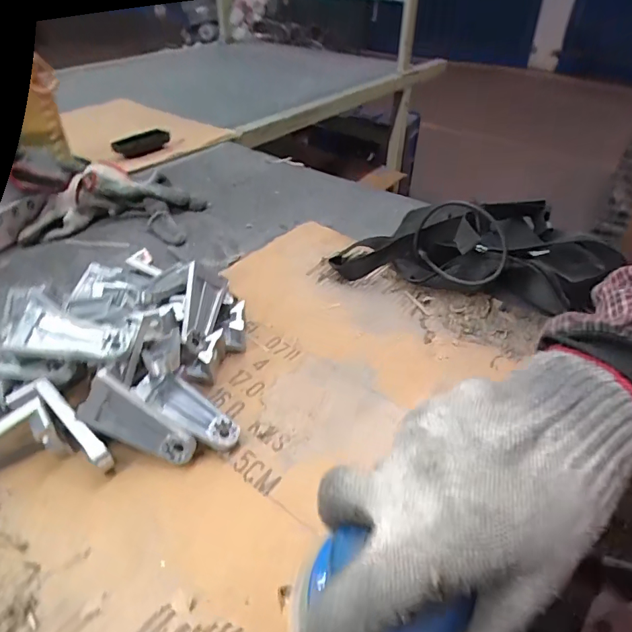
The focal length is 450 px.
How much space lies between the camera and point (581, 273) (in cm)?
49.7

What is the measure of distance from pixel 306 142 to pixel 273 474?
1632 mm

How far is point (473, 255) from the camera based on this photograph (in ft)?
1.693

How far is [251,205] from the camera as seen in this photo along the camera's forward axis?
0.713 metres

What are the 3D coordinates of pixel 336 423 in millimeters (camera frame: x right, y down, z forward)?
(18, 94, 391)

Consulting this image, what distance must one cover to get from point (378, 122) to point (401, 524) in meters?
1.763

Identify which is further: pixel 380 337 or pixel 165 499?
pixel 380 337

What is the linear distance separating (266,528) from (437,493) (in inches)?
6.51

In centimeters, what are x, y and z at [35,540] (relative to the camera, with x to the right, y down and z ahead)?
(-19.6, 15.7, 31.3)

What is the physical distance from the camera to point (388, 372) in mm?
443

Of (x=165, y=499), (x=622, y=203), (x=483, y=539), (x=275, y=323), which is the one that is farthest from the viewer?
(x=622, y=203)

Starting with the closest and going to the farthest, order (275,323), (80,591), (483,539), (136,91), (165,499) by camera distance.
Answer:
1. (483,539)
2. (80,591)
3. (165,499)
4. (275,323)
5. (136,91)

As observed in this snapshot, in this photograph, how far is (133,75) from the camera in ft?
4.070

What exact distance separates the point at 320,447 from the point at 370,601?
18.9cm

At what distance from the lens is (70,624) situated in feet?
0.902

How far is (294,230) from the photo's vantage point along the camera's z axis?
63.2cm

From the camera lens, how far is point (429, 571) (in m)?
0.186

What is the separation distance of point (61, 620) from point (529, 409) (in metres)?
0.303

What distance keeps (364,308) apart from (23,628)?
39.3 cm

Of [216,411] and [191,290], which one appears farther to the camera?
[191,290]

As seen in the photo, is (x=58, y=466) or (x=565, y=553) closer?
(x=565, y=553)

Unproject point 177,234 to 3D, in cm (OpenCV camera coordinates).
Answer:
(-19.1, -11.2, 61.8)

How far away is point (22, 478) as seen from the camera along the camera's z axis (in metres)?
0.347
